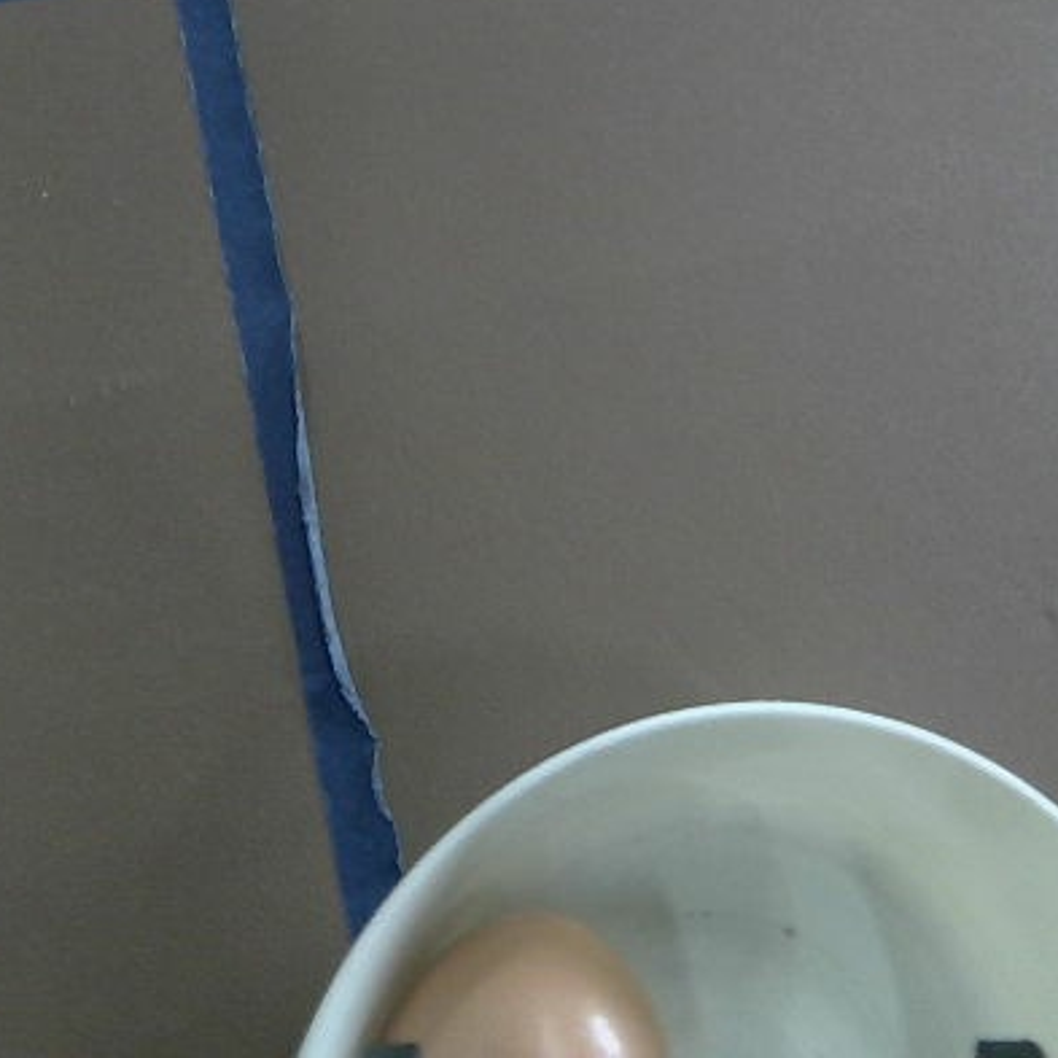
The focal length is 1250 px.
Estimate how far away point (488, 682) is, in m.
0.205
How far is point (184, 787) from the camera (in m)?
0.196
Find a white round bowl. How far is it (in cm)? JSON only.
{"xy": [771, 771], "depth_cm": 18.3}
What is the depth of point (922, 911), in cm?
19.2
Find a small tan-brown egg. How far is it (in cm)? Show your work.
Location: (523, 992)
Edge pixels: (415, 985), (636, 985)
Span in the image = 636 - 415 = 221 px
Physical span ~ 3.1 cm
Depth = focal length * physical span / span in the image = 1250 * 3.1 / 221 = 17.5 cm
